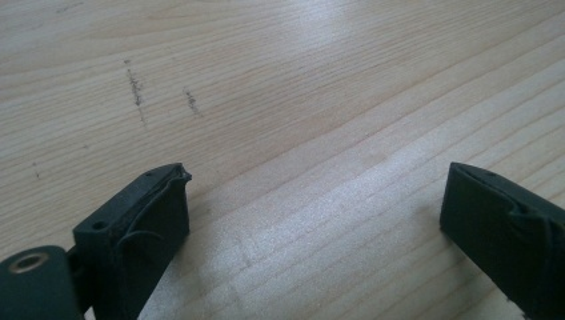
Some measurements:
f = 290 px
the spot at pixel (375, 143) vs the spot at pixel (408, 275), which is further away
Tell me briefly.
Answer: The spot at pixel (375, 143), I'd say.
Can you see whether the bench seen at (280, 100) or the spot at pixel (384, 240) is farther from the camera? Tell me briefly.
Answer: The bench seen at (280, 100), I'd say.
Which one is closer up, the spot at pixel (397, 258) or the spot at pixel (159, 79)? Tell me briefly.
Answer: That's the spot at pixel (397, 258).
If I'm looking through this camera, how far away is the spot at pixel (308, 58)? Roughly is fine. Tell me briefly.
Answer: Estimated at 14 centimetres.
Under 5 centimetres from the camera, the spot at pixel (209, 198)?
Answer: Nope.
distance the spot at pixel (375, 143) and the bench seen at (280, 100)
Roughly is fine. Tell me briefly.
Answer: About 4 centimetres.
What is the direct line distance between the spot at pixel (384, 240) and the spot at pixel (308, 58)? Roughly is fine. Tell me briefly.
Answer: ~9 centimetres
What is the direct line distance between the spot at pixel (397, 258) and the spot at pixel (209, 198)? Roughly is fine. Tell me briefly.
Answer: Close to 7 centimetres.
